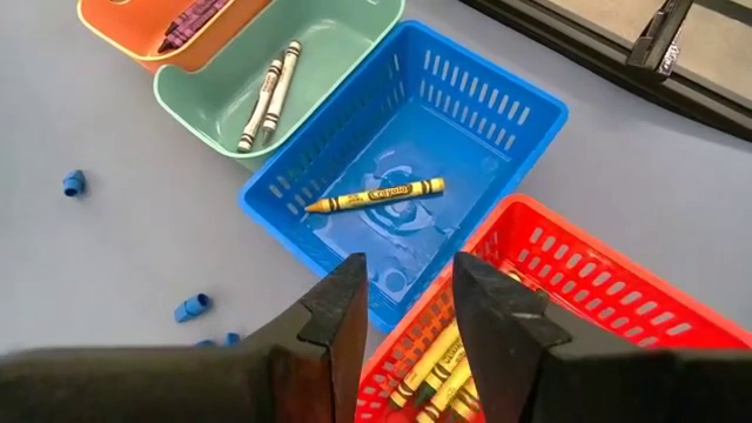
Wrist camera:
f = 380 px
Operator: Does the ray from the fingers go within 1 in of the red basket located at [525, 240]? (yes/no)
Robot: No
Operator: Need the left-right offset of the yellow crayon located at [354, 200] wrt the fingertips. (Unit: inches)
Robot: The TCP must translate sideways to align with the yellow crayon located at [354, 200], by 0.9 in left.
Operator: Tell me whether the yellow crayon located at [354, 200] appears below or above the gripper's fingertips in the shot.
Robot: In the shot, the yellow crayon located at [354, 200] is above the gripper's fingertips.
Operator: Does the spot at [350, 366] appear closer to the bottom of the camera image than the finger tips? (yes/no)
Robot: Yes.
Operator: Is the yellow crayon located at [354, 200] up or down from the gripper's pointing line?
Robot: In the gripper frame, the vertical direction toward the yellow crayon located at [354, 200] is down.
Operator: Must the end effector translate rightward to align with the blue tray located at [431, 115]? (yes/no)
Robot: Yes
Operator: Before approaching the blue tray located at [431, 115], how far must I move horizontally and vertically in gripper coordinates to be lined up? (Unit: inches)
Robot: Aligning the claw with the blue tray located at [431, 115] in gripper coordinates takes 1.2 in right and 0.9 in up.
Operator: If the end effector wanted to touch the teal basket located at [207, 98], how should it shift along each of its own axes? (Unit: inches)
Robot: The hand-frame displacement from the fingertips to the teal basket located at [207, 98] is 5.1 in left, 1.4 in up and 7.4 in forward.
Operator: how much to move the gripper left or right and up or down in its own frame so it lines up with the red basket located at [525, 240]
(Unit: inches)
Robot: The sideways and vertical offset from the gripper's axis to the red basket located at [525, 240] is 2.8 in right and 1.2 in down.
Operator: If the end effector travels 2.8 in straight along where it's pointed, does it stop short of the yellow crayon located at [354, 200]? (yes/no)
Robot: Yes
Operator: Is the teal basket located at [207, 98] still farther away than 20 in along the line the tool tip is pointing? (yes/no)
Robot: No
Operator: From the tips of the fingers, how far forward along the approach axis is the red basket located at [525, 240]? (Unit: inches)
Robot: Along the tool axis, the red basket located at [525, 240] sits beyond the tool tip by 3.5 in.
